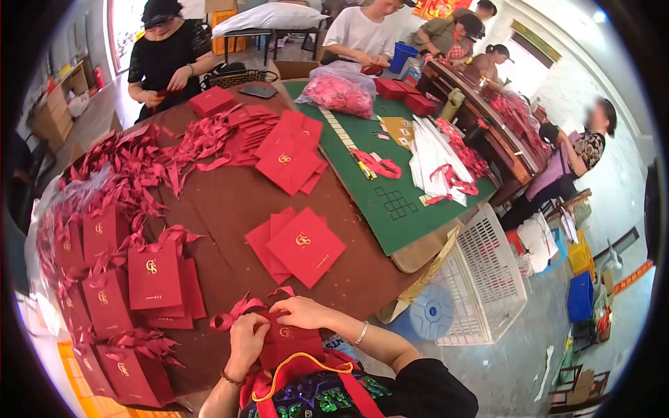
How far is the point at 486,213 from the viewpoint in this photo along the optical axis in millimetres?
1066

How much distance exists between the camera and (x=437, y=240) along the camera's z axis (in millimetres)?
618

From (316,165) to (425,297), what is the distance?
0.68 m

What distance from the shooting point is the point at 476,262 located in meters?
1.18

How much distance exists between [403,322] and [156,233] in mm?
911

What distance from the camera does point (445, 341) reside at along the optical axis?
89.9cm

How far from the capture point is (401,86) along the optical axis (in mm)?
1076

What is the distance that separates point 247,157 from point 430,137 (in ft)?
2.62

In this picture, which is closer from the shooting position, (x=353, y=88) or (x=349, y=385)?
(x=349, y=385)

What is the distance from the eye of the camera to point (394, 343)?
347 mm

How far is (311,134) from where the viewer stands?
2.127 feet

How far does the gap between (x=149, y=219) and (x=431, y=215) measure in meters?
0.87

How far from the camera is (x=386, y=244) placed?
56.9 centimetres

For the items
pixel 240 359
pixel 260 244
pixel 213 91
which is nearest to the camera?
pixel 240 359

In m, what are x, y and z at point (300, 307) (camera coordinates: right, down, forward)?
(-0.062, 0.172, 0.357)

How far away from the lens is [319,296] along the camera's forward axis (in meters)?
0.46

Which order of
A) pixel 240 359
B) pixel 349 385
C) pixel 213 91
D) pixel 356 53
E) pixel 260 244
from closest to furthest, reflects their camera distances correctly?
pixel 349 385
pixel 240 359
pixel 260 244
pixel 213 91
pixel 356 53

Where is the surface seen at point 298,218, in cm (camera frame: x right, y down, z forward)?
(-8.7, 1.4, 50.9)

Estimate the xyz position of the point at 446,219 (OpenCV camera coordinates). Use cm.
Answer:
(39.2, 2.6, 68.3)

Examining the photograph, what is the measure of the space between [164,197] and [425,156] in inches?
37.53

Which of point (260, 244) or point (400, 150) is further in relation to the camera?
point (400, 150)

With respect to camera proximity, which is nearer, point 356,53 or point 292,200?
point 292,200

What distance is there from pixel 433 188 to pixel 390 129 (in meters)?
0.34
